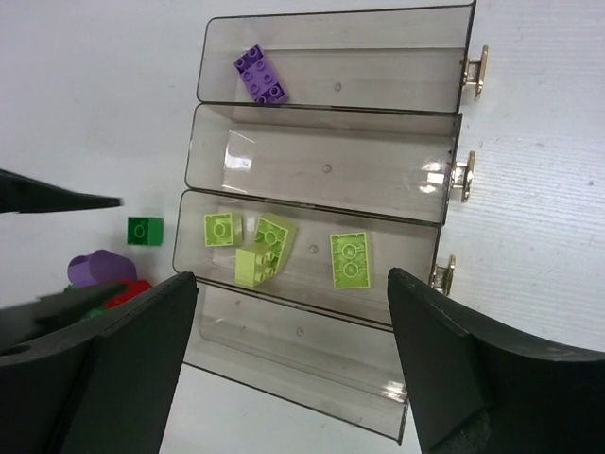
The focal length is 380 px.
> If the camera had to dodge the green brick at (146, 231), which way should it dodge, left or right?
right
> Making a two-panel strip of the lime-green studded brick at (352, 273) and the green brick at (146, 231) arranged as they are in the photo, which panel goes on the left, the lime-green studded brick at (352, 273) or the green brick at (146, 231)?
the green brick
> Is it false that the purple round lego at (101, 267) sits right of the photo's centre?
yes
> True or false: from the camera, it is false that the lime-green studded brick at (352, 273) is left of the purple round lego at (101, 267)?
true
